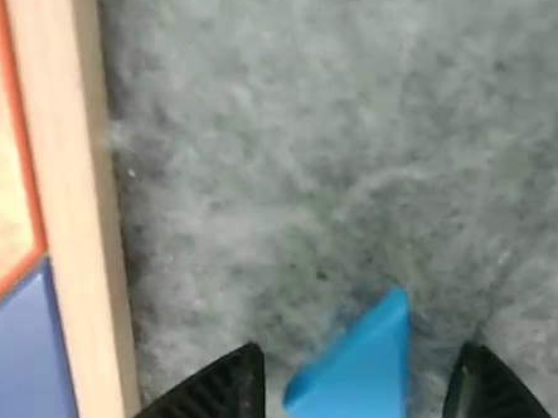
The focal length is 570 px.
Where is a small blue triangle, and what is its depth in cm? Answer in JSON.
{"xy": [362, 379], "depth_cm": 11.5}
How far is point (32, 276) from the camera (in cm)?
10.5
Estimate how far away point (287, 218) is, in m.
0.105
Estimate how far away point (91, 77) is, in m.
0.089
